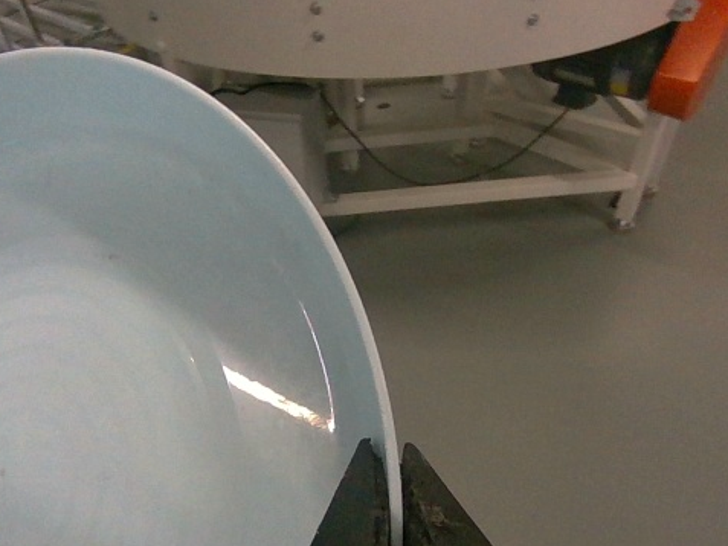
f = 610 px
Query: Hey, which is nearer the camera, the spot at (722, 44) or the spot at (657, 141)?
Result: The spot at (722, 44).
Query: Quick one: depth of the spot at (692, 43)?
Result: Roughly 127.4 centimeters.
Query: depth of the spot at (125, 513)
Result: Roughly 11.6 centimeters.
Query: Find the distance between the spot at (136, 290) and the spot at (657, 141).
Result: Roughly 165.1 centimeters.
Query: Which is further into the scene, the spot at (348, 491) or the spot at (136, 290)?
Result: The spot at (136, 290).
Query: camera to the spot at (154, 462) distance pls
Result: Roughly 11.8 centimeters.
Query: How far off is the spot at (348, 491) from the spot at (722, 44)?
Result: Roughly 146.5 centimeters.
